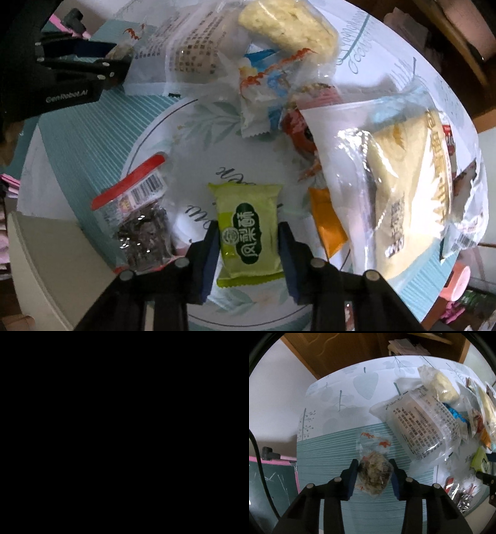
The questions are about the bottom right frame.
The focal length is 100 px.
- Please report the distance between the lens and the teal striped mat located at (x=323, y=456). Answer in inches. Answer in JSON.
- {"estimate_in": 6.3}
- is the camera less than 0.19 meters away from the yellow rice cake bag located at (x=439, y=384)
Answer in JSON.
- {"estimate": true}
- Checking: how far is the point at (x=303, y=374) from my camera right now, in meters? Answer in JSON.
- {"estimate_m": 0.647}
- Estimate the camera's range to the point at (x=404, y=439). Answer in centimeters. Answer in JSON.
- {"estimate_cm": 10.8}
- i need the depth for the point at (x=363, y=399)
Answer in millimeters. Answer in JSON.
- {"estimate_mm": 169}
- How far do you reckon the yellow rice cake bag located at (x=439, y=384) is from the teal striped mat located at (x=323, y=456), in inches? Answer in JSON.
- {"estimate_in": 8.8}
